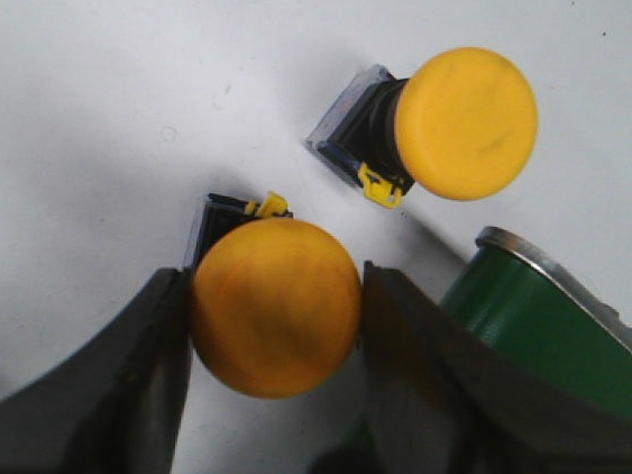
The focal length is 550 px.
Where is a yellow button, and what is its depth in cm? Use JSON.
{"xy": [466, 115], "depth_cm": 13.7}
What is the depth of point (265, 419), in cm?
20.6
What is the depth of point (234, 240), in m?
0.121
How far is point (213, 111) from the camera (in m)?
0.194
